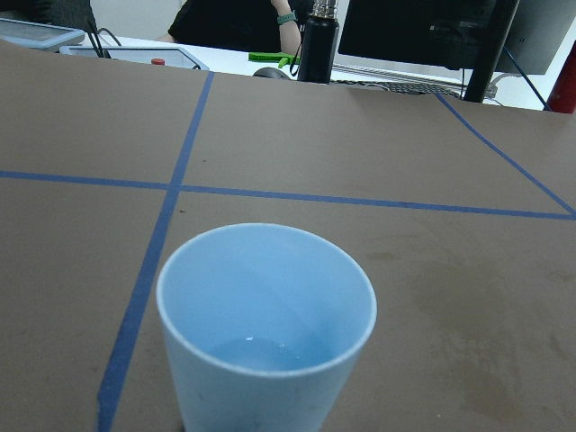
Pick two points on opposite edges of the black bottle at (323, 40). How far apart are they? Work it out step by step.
Actual size ≈ 6.4 cm
Endpoints: (304, 38), (336, 43)
Size in the image = √((336 − 304)² + (43 − 38)²) = 32 px
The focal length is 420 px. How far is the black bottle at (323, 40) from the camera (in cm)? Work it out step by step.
Depth = focal length × actual size ÷ size in the image = 420 × 6.4 ÷ 32 = 84.0 cm
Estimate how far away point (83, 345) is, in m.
0.217
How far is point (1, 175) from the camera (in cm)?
34.3
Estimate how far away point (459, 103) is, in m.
0.737
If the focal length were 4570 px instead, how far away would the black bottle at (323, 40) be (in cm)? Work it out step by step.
Depth = focal length × actual size ÷ size in the image = 4570 × 6.4 ÷ 32 = 914.0 cm
